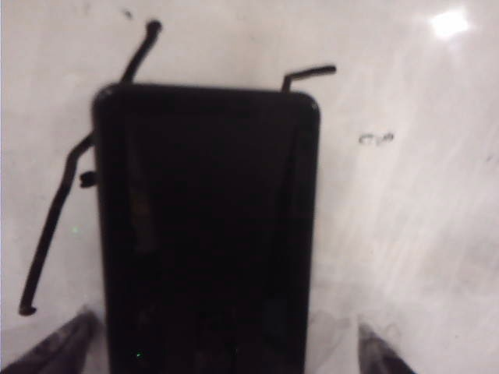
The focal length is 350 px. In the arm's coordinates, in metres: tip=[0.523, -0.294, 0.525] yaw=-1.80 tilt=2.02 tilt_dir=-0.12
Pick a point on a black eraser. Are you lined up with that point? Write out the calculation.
Black eraser: pixel (207, 227)
Spot straight below the gripper: (221, 329)
Gap right in the image: about -0.010 m
Gap up in the image: about 0.005 m
Image right, in the arm's axes = (cos(yaw), sin(yaw)) = (cos(-1.80), sin(-1.80)) = (-0.227, -0.974)
Image up, in the arm's axes = (-sin(yaw), cos(yaw)) = (0.974, -0.227)
Move = gap right * image right + gap up * image up = -0.010 * (-0.227, -0.974) + 0.005 * (0.974, -0.227) = (0.007, 0.009) m
Target = tip + move = (0.523, -0.294) + (0.007, 0.009) = (0.530, -0.285) m
Distance to move = sqrt(0.007^2 + 0.009^2) = 0.011 m
Lined up (within 0.02 m)? 0.011 < 0.02, so yes
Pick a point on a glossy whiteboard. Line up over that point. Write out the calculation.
Glossy whiteboard: pixel (405, 233)
Spot straight below the gripper: (221, 329)
Gap right in the image: about 0.054 m
Gap up in the image: about 0.029 m
Image right, in the arm's axes = (cos(yaw), sin(yaw)) = (cos(-1.80), sin(-1.80)) = (-0.227, -0.974)
Image up, in the arm's axes = (-sin(yaw), cos(yaw)) = (0.974, -0.227)
Move = gap right * image right + gap up * image up = 0.054 * (-0.227, -0.974) + 0.029 * (0.974, -0.227) = (0.016, -0.059) m
Target = tip + move = (0.523, -0.294) + (0.016, -0.059) = (0.539, -0.353) m
Distance to move = sqrt(0.016^2 + (-0.059)^2) = 0.061 m
Lined up already (within 0.02 m)? 0.061 >= 0.02, so no
